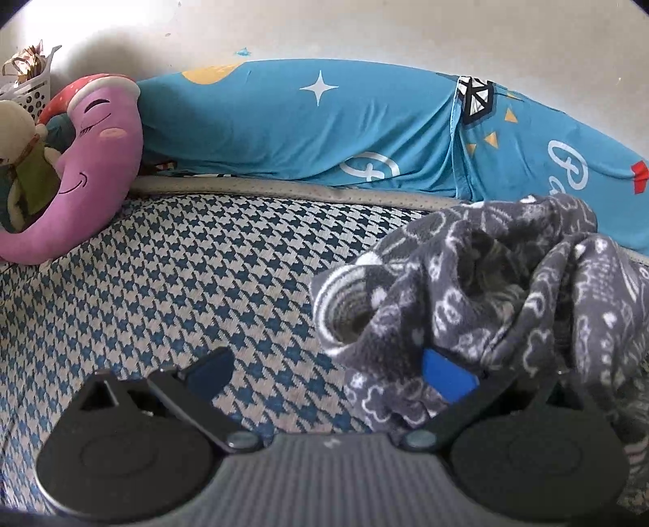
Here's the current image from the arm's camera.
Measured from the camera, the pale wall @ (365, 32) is 33.2 centimetres away.
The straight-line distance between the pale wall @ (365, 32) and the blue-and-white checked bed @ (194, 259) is 39.5 centimetres.
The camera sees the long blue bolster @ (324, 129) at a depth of 35.7 centimetres.
